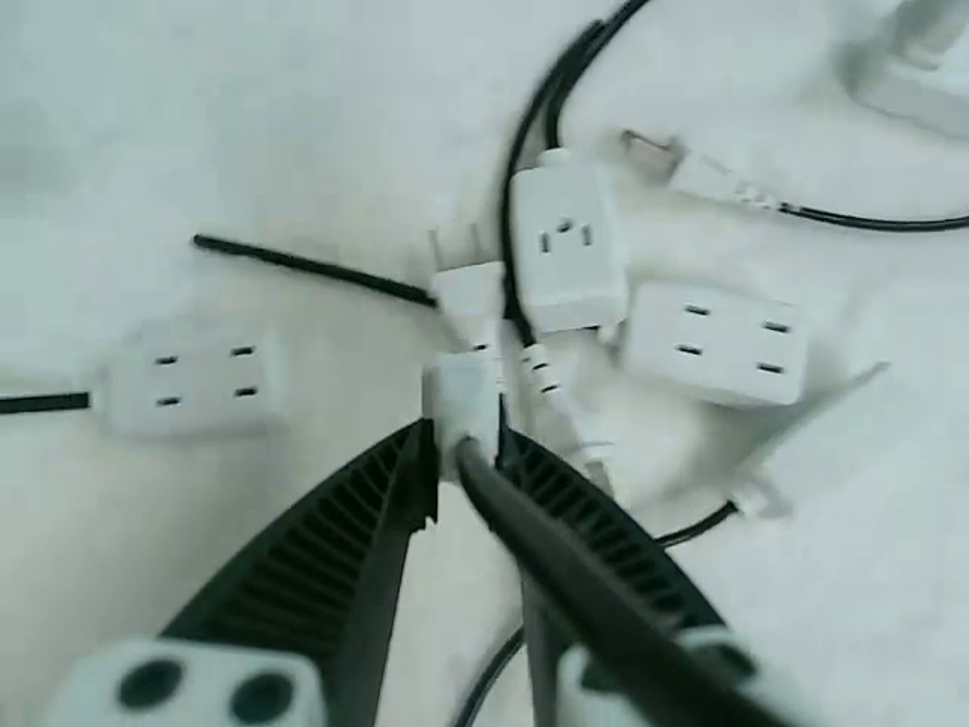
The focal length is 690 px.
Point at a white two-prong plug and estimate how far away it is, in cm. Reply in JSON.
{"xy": [461, 397], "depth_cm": 13.3}
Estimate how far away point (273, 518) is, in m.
0.20
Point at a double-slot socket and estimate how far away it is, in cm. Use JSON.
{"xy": [729, 343], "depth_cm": 19.4}
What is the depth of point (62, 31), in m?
0.26
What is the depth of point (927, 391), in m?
0.21
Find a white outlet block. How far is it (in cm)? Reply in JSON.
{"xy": [568, 250], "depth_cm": 19.7}
